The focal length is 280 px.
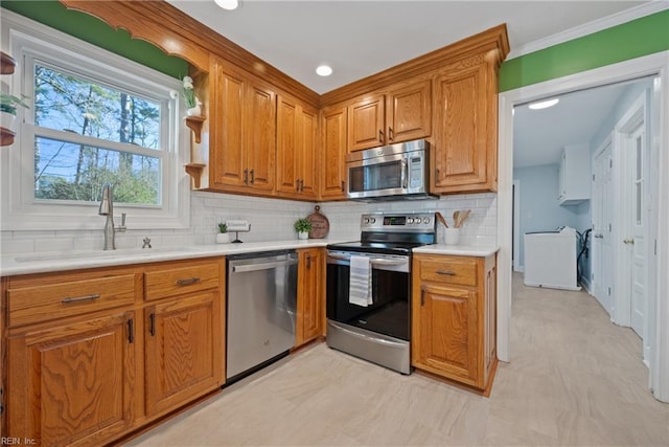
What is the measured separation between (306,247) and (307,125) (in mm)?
1344

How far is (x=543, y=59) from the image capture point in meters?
2.15

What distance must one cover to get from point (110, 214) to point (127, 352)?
2.76 feet

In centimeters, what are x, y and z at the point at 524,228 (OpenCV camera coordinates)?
(426, 12, 640)

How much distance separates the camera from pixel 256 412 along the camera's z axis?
1.67m

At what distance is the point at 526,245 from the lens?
16.9 feet

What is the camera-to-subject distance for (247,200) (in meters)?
2.72

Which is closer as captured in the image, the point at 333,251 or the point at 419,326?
the point at 419,326

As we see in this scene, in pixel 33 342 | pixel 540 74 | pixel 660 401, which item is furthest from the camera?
pixel 540 74

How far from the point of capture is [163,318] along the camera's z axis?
1546mm

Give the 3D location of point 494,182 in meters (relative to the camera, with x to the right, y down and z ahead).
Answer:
(1.23, -0.31, 2.19)

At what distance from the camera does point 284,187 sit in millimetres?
2695

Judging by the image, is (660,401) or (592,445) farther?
(660,401)

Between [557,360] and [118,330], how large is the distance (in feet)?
10.0

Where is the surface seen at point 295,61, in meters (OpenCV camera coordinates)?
(-0.34, -1.39, 2.44)

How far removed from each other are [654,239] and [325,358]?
7.98ft

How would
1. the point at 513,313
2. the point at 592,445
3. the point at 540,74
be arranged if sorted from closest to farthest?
1. the point at 592,445
2. the point at 540,74
3. the point at 513,313

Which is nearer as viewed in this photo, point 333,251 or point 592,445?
point 592,445

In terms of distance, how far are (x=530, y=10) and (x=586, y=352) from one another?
2688 mm

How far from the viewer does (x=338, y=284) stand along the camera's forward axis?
8.12 ft

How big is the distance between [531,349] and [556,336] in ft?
1.64

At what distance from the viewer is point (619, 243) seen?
10.0ft

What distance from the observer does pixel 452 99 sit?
2.25 metres
